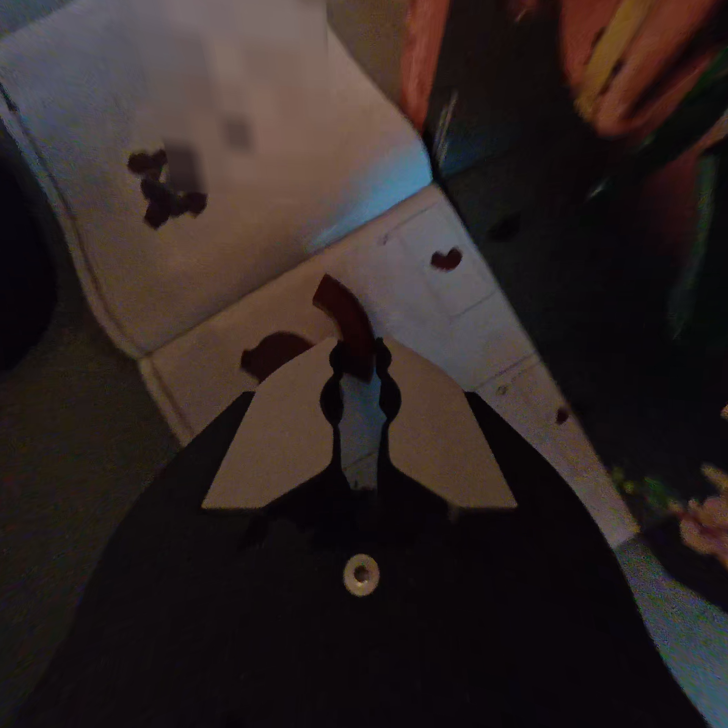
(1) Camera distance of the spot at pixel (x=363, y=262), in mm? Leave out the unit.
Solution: 154
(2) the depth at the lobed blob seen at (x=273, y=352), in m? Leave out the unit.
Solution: 0.152
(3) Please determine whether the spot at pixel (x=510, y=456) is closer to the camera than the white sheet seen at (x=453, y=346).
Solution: Yes.
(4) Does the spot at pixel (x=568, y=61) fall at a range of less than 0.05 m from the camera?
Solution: No.
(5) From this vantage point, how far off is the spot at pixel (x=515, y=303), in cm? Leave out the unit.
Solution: 14.6
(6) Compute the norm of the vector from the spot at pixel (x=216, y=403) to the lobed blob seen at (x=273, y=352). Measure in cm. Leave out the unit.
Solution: 3.8
